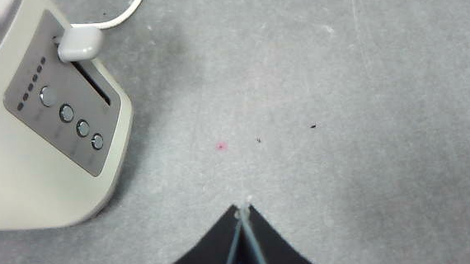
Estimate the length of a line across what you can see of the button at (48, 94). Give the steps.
Actual size ~ 1.4 cm
Endpoints: (48, 86), (48, 106)
Apparent size = 106 - 86 = 20 px
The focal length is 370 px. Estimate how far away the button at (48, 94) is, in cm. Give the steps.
Depth = focal length * actual size / apparent size = 370 * 1.4 / 20 = 25.9 cm
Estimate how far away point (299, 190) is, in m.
0.315
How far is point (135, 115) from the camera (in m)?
0.392
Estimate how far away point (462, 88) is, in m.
0.331
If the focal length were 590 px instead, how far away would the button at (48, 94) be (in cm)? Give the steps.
Depth = focal length * actual size / apparent size = 590 * 1.4 / 20 = 41.3 cm
